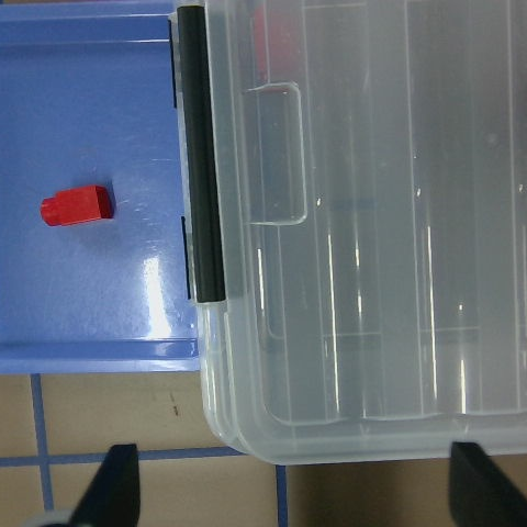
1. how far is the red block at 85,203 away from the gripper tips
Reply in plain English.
Right now, the red block at 85,203 is 35.9 cm from the gripper tips.
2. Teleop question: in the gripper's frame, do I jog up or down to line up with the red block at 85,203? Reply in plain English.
To aim directly at the red block at 85,203, the end effector must shift, in its own frame, up.
